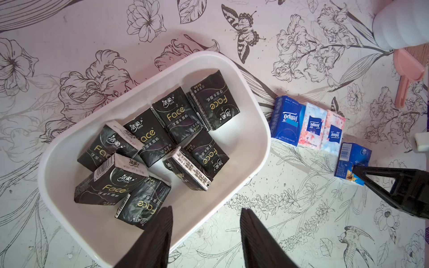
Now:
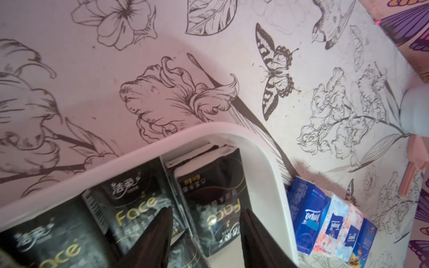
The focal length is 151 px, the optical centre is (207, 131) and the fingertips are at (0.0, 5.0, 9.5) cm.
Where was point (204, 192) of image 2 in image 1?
[204, 91]
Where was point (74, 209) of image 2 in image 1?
[149, 114]
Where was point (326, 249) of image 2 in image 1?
[310, 142]
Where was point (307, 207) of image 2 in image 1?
[283, 111]
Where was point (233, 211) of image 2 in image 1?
[223, 102]
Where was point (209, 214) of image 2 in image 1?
[210, 103]
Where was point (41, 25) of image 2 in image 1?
[116, 39]
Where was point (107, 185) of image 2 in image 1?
[159, 101]
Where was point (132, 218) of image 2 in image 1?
[174, 117]
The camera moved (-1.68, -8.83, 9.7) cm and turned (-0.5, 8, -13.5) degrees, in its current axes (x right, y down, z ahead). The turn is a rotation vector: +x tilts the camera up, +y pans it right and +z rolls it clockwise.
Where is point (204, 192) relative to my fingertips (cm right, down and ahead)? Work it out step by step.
Same point in image 1: (204, 91)
Lens distortion: small, but non-square pixels can throw off triangulation
Depth by eye ≈ 9.6 cm
Right of the camera ≈ -0.2 cm
Down from the camera ≈ 3.6 cm
From the fingertips = (right, down, depth) - fingertips = (-0.2, 3.6, 9.6) - (0.0, 5.0, 9.5) = (-0.2, -1.4, 0.1) cm
If I closed now, would that point be between the fingertips? maybe
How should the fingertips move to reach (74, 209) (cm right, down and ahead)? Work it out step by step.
Same point in image 1: (149, 114)
Lens distortion: small
Without the rotation = (149, 114) rotated by (0.5, -8, 13.5) degrees = (130, 95)
Parallax in y = 95 - 209 = -114 px
Pixels from centre = 95 - 131 = -36 px
Depth = (focal length · move down - pixels from centre · move ahead) / parallax = (151 · (-8.83) - (-36) · 9.7) / (-114) = (-1333.33 - (-349.2)) / (-114) = -984.13 / (-114) = 8.6 cm
Right of the camera ≈ -7.6 cm
Down from the camera ≈ 4.2 cm
From the fingertips = (right, down, depth) - fingertips = (-7.6, 4.2, 8.6) - (0.0, 5.0, 9.5) = (-7.6, -0.8, -0.9) cm
If I closed now, would that point be between the fingertips? no
